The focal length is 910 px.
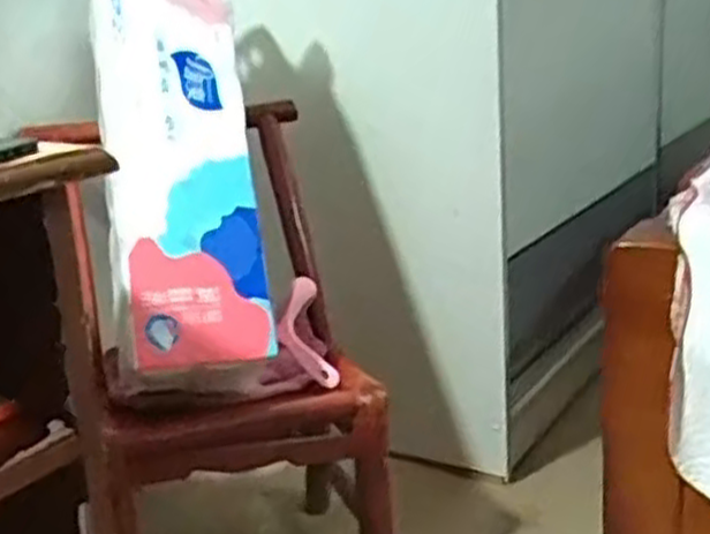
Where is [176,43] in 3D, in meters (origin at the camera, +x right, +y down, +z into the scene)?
(-0.225, -0.281, 1.156)

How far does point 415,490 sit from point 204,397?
1.522 ft

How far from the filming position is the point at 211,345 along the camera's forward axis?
109.0 cm

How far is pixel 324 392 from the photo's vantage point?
1193mm

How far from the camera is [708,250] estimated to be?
1.066 meters

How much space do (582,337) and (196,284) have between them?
83.2 cm

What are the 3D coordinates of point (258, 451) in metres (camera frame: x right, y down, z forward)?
(-0.122, 0.233, 1.140)

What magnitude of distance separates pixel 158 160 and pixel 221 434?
13.66 inches

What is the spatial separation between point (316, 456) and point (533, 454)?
55.2 cm

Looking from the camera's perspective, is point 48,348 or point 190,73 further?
point 190,73

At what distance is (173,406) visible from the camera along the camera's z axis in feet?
3.578

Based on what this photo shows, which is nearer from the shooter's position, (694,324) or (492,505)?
(694,324)

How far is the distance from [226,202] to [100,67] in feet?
0.783

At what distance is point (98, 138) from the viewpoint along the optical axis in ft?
3.890

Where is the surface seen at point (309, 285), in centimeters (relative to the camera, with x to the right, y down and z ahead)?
(-6.3, 2.5, 125.0)

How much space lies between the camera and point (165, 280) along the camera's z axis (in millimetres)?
1081

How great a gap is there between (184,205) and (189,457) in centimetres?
31.0

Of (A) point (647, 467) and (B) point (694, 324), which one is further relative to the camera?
(A) point (647, 467)

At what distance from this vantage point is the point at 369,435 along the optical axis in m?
1.162

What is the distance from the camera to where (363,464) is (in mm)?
1189

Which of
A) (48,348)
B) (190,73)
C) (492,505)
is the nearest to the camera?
(48,348)

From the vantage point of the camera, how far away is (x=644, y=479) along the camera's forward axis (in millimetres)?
1262

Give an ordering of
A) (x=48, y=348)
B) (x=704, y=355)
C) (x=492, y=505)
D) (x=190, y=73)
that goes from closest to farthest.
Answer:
(x=48, y=348)
(x=704, y=355)
(x=190, y=73)
(x=492, y=505)
